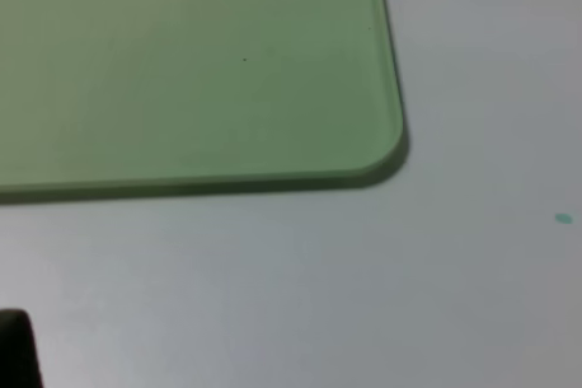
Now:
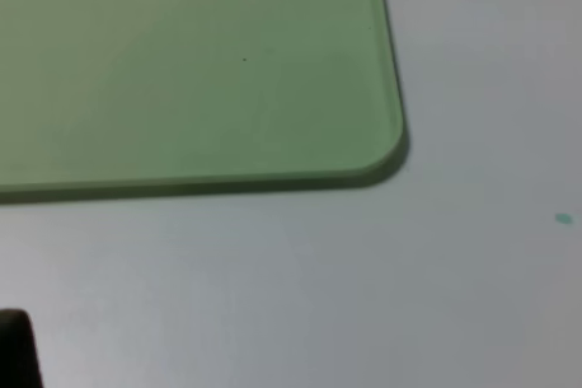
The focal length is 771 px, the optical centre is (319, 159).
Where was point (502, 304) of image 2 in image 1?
[502, 304]
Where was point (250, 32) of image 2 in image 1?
[250, 33]
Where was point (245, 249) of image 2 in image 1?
[245, 250]
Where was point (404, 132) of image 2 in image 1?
[404, 133]
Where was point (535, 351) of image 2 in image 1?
[535, 352]
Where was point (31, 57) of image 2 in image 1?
[31, 58]
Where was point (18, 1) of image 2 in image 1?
[18, 2]
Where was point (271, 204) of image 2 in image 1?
[271, 204]
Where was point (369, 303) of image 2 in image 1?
[368, 303]
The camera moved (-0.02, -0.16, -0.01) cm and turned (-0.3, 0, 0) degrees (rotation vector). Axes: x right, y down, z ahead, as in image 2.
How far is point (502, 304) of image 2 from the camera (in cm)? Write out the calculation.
Same point in image 1: (502, 304)
Lens distortion: small
With the camera's turn undone = (502, 304) rotated by (0.3, 0, 0) degrees = (502, 300)
Parallax in y = 300 − 304 = -4 px, too small to triangulate
Depth by eye ≈ 35.9 cm
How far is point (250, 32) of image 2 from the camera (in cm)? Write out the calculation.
Same point in image 1: (250, 33)
Lens distortion: small
With the camera's turn undone = (250, 33) rotated by (0.3, 0, 0) degrees = (250, 29)
Parallax in y = 29 − 32 = -3 px, too small to triangulate
Depth by eye ≈ 44.1 cm
